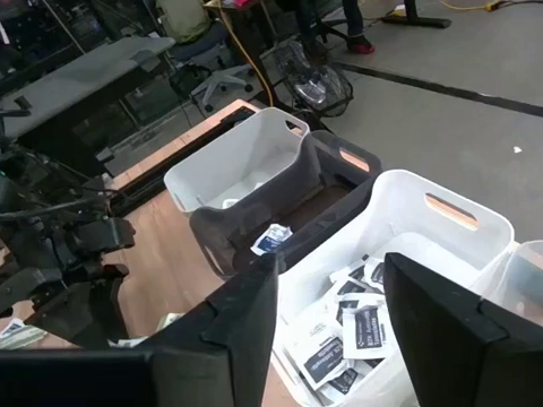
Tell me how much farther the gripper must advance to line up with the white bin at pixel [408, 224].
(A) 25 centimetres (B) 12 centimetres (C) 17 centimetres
(A) 25 centimetres
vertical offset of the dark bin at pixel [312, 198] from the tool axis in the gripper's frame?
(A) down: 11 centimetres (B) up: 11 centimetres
(A) down: 11 centimetres
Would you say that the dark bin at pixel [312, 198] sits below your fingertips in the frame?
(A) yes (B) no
(B) no
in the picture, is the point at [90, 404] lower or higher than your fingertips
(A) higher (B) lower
(B) lower
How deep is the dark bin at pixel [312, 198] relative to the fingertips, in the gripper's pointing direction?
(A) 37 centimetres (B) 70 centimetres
(A) 37 centimetres
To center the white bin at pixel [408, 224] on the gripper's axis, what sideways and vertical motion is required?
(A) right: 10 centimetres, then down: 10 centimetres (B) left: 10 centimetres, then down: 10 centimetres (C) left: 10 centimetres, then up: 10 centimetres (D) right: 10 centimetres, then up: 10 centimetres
(A) right: 10 centimetres, then down: 10 centimetres
